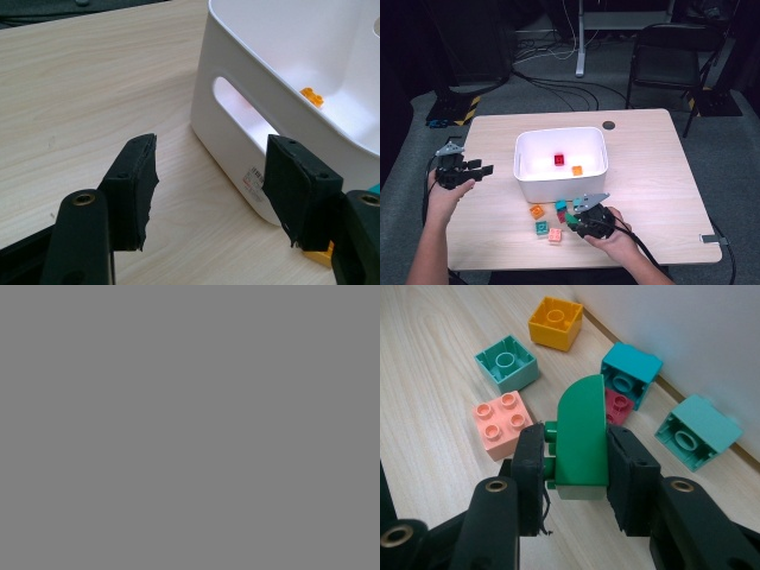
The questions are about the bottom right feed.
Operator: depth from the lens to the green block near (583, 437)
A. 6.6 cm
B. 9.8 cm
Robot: B
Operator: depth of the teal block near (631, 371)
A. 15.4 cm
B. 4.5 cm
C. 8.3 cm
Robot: A
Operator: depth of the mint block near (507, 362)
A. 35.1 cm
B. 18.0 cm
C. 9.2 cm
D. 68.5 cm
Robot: B
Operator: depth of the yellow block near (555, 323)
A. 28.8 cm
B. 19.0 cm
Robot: B
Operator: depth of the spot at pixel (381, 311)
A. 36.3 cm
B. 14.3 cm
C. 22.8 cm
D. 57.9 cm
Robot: C
